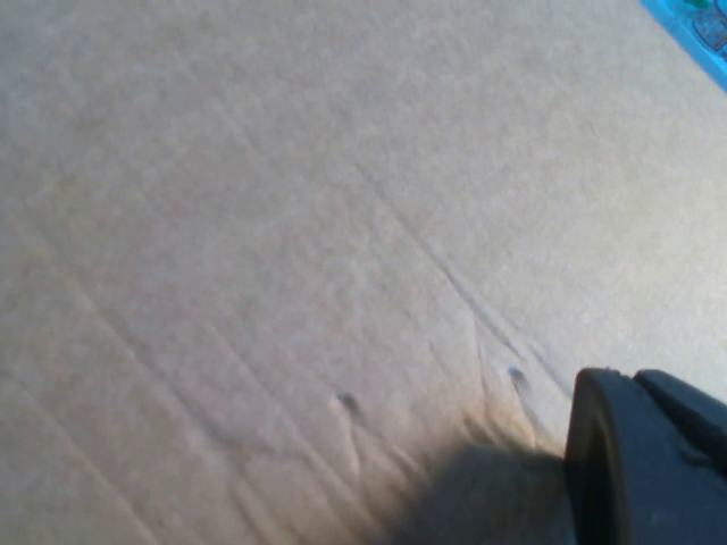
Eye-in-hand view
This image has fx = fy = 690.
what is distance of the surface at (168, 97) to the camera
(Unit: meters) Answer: The estimated depth of the surface at (168, 97) from the camera is 0.165 m.
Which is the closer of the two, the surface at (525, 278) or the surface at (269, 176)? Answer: In the depth comparison of the surface at (525, 278) and the surface at (269, 176), the closer one is the surface at (269, 176).
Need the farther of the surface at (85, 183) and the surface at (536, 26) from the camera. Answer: Looking at the surface at (85, 183) and the surface at (536, 26), the one further back is the surface at (536, 26).
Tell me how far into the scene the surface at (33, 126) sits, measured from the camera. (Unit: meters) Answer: Looking through the camera, the surface at (33, 126) is about 0.144 m away.
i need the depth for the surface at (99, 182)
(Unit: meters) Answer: The surface at (99, 182) is at a depth of 0.146 m.
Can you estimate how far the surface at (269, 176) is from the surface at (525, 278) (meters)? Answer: The estimated distance from the surface at (269, 176) to the surface at (525, 278) is 0.078 m.
